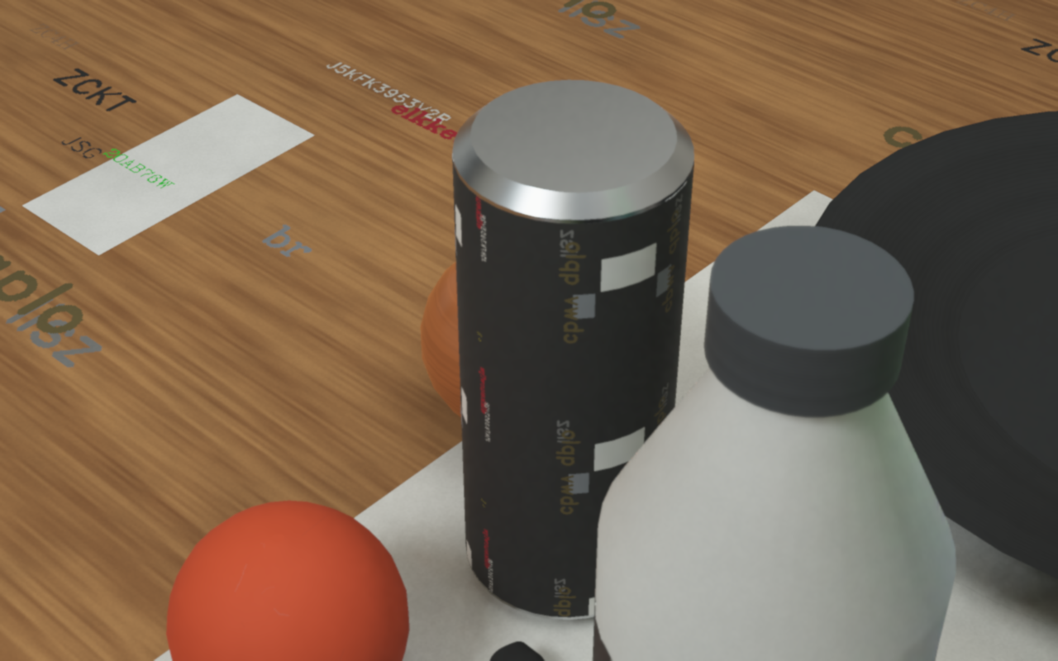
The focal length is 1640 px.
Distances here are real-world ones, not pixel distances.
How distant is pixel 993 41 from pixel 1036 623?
30.9cm

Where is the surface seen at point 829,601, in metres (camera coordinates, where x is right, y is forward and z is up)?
(0.046, 0.252, -0.042)

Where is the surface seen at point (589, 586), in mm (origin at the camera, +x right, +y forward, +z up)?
(15, 411, -64)

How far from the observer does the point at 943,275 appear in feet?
1.721

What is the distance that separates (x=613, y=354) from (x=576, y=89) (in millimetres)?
61

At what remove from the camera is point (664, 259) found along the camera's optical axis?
0.356m

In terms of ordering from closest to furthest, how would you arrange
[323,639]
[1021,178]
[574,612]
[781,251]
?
[781,251], [323,639], [574,612], [1021,178]

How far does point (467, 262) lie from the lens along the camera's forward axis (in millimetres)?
363

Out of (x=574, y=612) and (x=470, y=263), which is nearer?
(x=470, y=263)

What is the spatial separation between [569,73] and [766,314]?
0.414 metres

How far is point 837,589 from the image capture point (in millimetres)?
251

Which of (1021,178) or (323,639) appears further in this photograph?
(1021,178)

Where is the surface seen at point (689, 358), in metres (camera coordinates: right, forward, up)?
(0.050, 0.504, -0.009)

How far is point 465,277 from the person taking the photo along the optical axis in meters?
0.367

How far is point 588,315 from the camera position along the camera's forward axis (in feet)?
1.164

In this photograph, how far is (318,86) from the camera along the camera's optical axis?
632 mm

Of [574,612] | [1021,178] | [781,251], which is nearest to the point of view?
[781,251]

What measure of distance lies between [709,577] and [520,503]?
14.5 centimetres

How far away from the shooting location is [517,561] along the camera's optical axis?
16.11 inches

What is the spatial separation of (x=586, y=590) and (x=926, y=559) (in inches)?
6.36

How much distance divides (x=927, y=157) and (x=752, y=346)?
1.129 ft

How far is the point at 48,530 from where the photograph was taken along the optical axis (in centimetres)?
45.1
